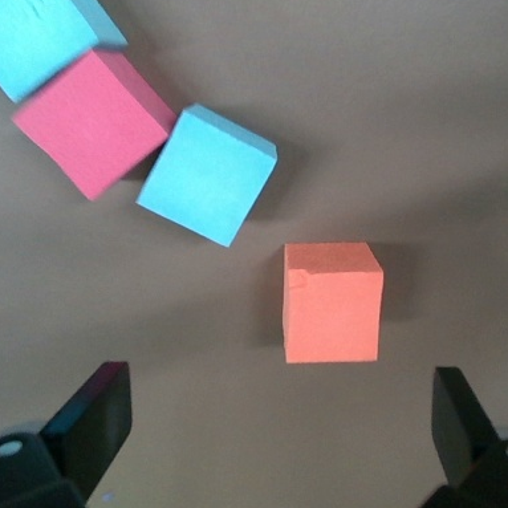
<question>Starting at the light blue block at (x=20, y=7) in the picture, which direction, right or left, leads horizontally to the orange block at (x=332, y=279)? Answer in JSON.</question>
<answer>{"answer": "right"}</answer>
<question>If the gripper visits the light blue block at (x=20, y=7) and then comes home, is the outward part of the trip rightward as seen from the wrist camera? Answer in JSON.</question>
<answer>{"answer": "no"}</answer>
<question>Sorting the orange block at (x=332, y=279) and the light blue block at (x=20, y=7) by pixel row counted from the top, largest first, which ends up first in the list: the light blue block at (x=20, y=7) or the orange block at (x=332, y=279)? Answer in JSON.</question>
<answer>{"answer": "the orange block"}</answer>
